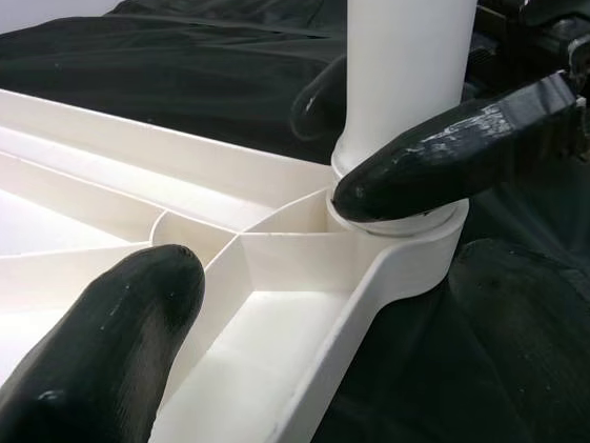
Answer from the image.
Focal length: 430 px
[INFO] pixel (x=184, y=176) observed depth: 240 mm
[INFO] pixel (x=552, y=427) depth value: 67 mm
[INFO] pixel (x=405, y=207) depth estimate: 127 mm
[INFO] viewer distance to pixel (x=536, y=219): 208 mm
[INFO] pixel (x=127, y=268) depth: 76 mm
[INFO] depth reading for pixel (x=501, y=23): 141 mm
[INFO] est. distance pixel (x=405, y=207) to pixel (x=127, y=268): 82 mm
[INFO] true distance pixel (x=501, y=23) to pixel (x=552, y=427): 125 mm
